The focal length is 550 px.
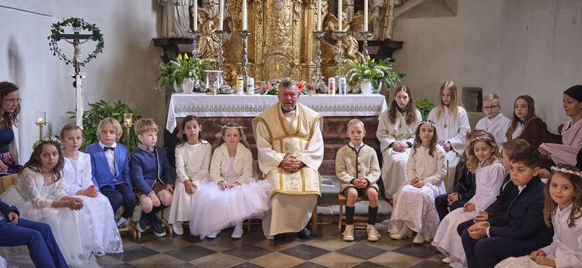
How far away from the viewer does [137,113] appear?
911 cm

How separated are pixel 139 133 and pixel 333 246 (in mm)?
2366

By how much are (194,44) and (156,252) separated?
11.6 feet

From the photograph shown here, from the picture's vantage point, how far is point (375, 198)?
5.78m

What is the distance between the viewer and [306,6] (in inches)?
333

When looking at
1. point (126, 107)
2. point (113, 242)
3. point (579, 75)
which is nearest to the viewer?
point (113, 242)

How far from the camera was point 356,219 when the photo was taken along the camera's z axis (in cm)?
600

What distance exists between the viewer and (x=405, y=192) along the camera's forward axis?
5633 mm

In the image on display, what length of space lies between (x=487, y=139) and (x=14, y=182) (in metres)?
4.24

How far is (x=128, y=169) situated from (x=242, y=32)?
2.51 m

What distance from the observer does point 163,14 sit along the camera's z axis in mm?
9181

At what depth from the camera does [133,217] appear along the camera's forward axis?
619cm

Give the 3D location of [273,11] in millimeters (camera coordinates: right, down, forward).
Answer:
(-264, -1844, 8308)

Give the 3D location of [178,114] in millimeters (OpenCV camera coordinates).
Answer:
(-1489, -257, 7303)

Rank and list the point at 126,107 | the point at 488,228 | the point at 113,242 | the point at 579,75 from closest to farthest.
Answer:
the point at 488,228 < the point at 113,242 < the point at 579,75 < the point at 126,107

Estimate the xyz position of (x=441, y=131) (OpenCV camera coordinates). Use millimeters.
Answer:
(1899, -38, 6960)

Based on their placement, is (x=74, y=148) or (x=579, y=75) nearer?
(x=74, y=148)

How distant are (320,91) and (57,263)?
4.54m

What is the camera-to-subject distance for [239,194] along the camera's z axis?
5.72 meters

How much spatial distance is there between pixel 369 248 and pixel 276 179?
1.18 m

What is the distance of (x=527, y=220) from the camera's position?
13.1 feet

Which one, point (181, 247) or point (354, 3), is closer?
point (181, 247)

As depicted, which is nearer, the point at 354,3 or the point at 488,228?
the point at 488,228
